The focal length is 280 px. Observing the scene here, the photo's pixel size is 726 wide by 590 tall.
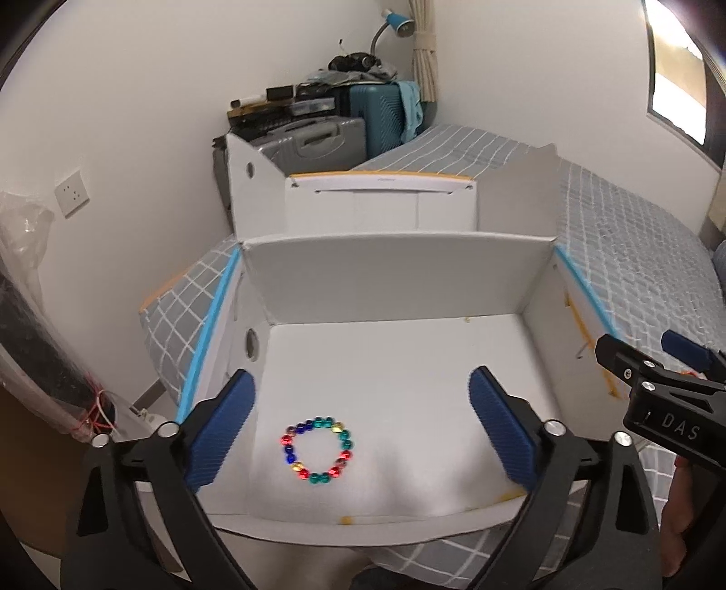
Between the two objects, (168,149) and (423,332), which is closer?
(423,332)

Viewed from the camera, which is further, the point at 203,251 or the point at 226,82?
the point at 203,251

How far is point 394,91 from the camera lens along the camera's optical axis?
2.630 feet

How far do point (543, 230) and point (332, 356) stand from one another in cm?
28.3

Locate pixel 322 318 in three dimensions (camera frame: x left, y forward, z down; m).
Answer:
(0.044, 0.317, 0.023)

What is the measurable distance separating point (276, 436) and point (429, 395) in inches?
6.03

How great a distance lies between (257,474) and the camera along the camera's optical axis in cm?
20.3

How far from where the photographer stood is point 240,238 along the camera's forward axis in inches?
9.54

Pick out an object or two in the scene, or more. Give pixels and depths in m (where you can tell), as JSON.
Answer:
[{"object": "open white cardboard box", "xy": [399, 277], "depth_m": 0.278}, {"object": "socket", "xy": [71, 193]}, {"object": "multicoloured bead bracelet", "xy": [316, 450]}]

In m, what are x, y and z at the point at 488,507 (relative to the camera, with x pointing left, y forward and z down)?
(-0.111, 0.173, 0.182)

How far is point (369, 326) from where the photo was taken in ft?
1.049

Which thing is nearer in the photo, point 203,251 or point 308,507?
point 308,507

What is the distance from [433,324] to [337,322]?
11.3 cm

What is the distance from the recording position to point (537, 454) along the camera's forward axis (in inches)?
2.28

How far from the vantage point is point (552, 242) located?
0.246 metres

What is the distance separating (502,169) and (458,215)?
0.406 ft

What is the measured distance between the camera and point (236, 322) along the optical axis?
225 mm

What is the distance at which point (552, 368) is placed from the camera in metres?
0.254
